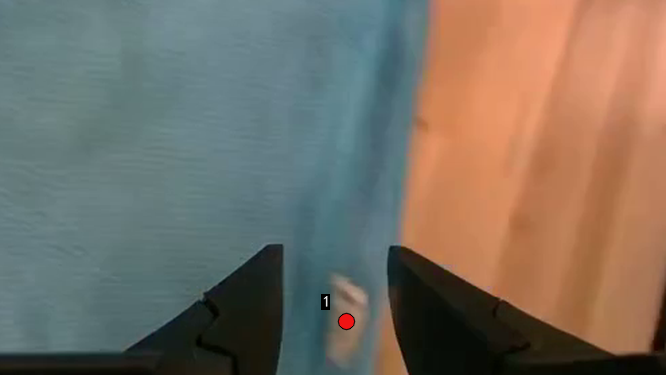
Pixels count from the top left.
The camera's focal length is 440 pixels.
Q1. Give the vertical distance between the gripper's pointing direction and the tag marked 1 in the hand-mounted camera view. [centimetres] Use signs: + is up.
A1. -3.4

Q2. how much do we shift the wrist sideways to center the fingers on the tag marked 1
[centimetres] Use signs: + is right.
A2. +0.6

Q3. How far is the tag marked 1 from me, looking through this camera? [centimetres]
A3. 14.2

